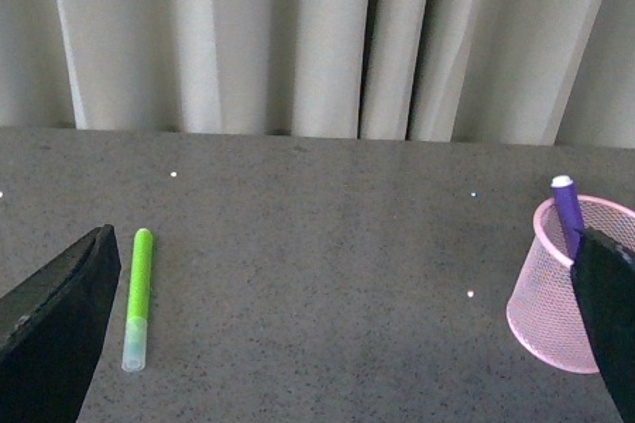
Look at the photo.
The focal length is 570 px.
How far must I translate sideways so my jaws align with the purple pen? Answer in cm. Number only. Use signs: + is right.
18.7
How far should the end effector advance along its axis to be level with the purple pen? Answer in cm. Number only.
24.7
